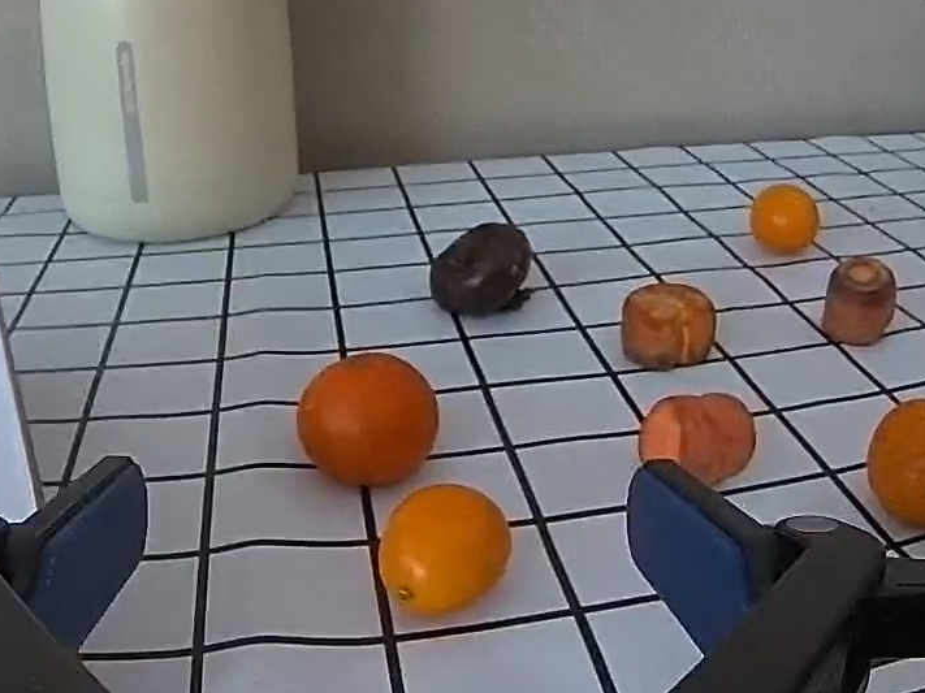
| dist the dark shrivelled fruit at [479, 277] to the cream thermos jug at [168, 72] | 18.5 centimetres. |
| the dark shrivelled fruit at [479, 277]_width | 4.0 centimetres. |
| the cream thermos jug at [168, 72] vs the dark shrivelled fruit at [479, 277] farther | The cream thermos jug. |
